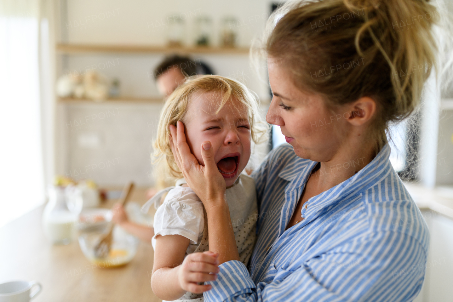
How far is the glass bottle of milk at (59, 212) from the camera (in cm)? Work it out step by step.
Edge pixels: (63, 188), (52, 243)
Real span: about 31.5 cm
Apparent span = sqrt((63 - 52)^2 + (243 - 188)^2) = 56 px
Focal length: about 330 px
Depth = focal length * real span / apparent span = 330 * 31.5 / 56 = 185.6 cm
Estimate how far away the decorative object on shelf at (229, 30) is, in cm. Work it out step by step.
Edge pixels: (229, 17), (227, 47)
Real span: about 28.1 cm
Apparent span = sqrt((229 - 227)^2 + (47 - 17)^2) = 30 px
Depth = focal length * real span / apparent span = 330 * 28.1 / 30 = 309.1 cm
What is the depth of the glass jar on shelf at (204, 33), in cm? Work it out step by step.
Edge pixels: (203, 16), (202, 46)
Real span: about 28.5 cm
Apparent span = sqrt((203 - 202)^2 + (46 - 16)^2) = 30 px
Depth = focal length * real span / apparent span = 330 * 28.5 / 30 = 313.5 cm
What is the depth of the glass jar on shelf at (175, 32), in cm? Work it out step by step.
Edge pixels: (175, 14), (175, 46)
Real span: about 29.9 cm
Apparent span = 46 - 14 = 32 px
Depth = focal length * real span / apparent span = 330 * 29.9 / 32 = 308.3 cm
